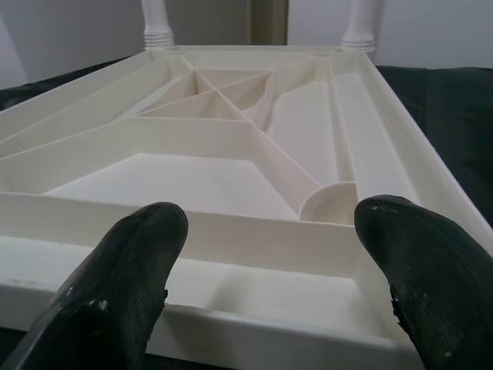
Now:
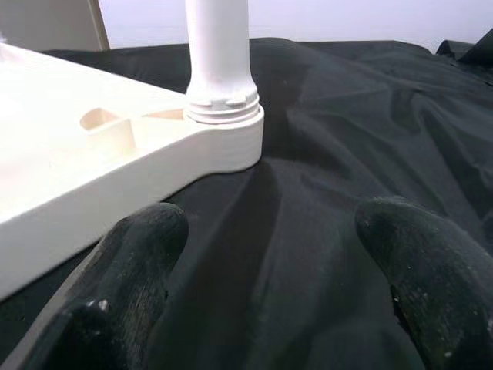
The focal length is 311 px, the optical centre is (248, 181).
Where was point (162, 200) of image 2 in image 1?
hidden
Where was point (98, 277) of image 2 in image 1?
on the gripper
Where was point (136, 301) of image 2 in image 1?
on the gripper
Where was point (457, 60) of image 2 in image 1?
out of view
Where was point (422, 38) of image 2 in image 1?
out of view
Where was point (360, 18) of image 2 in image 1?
out of view
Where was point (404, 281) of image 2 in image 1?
on the gripper
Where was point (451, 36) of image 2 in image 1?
out of view
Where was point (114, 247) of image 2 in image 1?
on the gripper
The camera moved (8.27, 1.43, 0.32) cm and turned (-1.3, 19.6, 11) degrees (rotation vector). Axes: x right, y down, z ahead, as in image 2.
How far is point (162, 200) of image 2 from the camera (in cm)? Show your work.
Same point in image 1: hidden, so can't triangulate
Estimated depth ≈ 19.4 cm
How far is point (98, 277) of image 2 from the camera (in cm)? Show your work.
Same point in image 1: it moves with the camera, so can't triangulate
Estimated depth ≈ 6.1 cm
